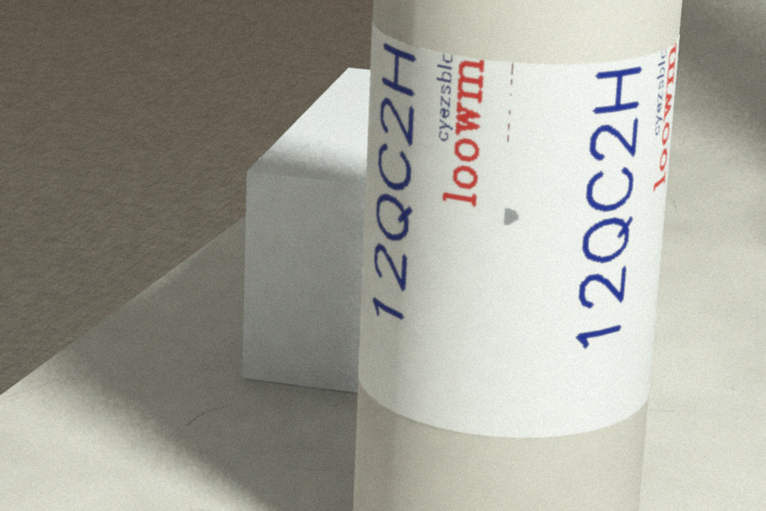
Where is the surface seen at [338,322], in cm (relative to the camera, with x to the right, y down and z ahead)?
(-1.1, 1.6, 56.9)

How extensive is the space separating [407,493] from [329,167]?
0.120m

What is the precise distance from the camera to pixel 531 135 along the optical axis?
1.426 ft

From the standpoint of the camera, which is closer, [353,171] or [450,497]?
[450,497]

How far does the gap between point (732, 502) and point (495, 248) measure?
0.115 m

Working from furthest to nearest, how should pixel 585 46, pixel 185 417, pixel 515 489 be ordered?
pixel 185 417, pixel 515 489, pixel 585 46

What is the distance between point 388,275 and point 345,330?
0.367ft

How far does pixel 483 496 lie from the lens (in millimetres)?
460

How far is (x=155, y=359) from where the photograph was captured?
1.937 feet

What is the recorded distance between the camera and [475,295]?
0.447m

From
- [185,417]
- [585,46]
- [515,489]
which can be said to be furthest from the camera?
[185,417]

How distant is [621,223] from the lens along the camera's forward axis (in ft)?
1.470

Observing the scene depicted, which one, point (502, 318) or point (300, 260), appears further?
point (300, 260)

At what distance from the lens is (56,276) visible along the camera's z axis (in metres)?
2.500

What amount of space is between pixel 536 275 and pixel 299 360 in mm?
141

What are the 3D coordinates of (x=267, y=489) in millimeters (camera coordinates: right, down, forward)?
(-26, 52, 521)

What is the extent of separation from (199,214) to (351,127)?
212.7 cm

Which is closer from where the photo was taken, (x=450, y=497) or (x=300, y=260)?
(x=450, y=497)

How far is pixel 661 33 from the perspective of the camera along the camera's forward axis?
441mm

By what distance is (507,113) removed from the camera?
1.423 feet

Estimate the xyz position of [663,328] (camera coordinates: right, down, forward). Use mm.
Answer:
(75, 20, 625)

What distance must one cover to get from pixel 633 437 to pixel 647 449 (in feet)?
0.263

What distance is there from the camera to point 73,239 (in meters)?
2.615
